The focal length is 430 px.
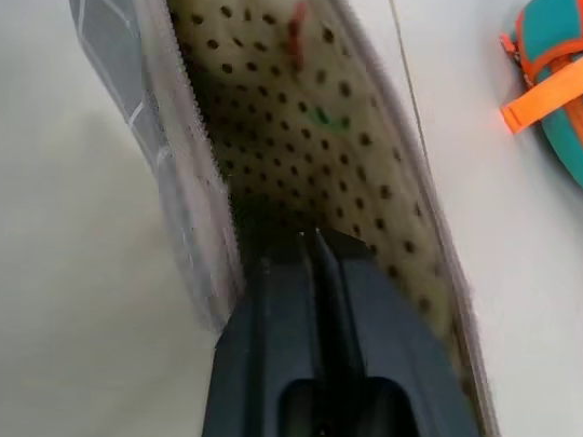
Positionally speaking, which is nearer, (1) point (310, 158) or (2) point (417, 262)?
(2) point (417, 262)

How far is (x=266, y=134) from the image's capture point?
126 mm

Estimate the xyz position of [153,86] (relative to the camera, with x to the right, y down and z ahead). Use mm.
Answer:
(-26, -25, 79)

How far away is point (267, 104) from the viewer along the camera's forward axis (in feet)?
0.382

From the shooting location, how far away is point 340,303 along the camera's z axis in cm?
6.6

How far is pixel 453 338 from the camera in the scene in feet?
0.258

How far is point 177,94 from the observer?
0.259ft

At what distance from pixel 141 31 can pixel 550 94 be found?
368mm

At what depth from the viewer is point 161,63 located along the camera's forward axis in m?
0.078

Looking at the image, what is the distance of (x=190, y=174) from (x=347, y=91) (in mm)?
37

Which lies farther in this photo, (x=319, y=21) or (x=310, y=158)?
(x=310, y=158)

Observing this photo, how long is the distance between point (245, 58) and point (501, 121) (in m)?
0.336

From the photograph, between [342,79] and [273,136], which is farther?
[273,136]

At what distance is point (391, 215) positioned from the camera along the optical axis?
0.283 ft

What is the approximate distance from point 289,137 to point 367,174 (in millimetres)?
35

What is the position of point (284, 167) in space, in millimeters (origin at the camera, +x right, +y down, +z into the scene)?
(-2, -15, 127)

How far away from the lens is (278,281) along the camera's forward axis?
6.9 centimetres

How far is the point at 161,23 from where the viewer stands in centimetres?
7.8

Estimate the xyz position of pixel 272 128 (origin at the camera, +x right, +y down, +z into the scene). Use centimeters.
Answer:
(-0.5, -2.6, 12.2)
